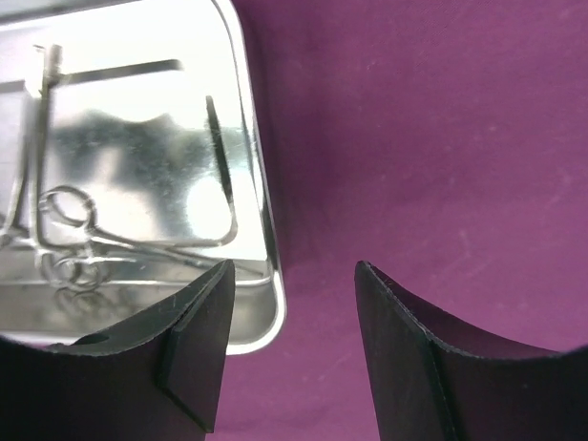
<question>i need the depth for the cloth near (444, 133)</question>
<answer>approx. 158mm</answer>
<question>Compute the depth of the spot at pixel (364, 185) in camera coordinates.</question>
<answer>approx. 174mm</answer>
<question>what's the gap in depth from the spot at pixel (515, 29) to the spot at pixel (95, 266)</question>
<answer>approx. 88mm</answer>
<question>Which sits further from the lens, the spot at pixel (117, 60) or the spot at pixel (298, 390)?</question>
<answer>the spot at pixel (298, 390)</answer>
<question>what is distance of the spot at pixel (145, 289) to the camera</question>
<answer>approx. 227mm</answer>
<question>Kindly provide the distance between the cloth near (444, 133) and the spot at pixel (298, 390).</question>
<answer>approx. 180mm</answer>
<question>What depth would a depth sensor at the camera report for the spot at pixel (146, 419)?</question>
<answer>approx. 66mm</answer>
